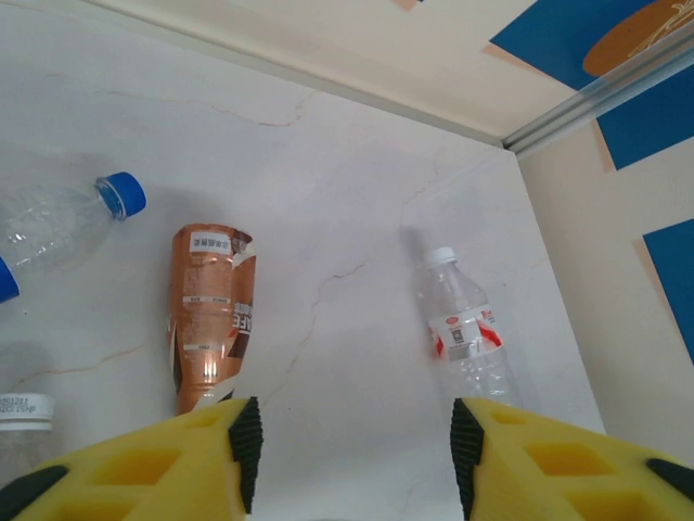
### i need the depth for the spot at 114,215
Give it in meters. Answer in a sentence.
The distance from the camera to the spot at 114,215 is 0.289 metres.

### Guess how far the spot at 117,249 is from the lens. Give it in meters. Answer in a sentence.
The spot at 117,249 lies at roughly 0.307 metres from the camera.

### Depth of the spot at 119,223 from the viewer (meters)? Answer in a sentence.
As far as I can tell, the spot at 119,223 is 0.314 metres from the camera.

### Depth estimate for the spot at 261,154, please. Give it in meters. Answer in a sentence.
The picture puts the spot at 261,154 at a depth of 0.416 metres.

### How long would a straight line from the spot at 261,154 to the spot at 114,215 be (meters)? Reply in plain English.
Straight-line distance, the spot at 261,154 to the spot at 114,215: 0.164 metres.

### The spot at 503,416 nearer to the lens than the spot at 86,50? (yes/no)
Yes.

